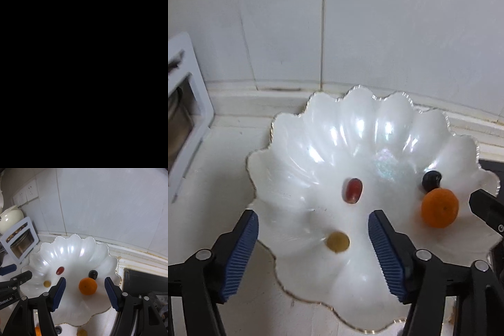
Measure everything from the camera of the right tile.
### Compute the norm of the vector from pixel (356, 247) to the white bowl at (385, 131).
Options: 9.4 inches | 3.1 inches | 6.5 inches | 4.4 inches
6.5 inches

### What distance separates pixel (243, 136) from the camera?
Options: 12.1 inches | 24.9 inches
12.1 inches

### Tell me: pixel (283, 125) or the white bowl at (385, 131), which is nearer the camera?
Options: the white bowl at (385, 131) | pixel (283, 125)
pixel (283, 125)

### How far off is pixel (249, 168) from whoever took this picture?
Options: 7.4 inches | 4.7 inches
7.4 inches

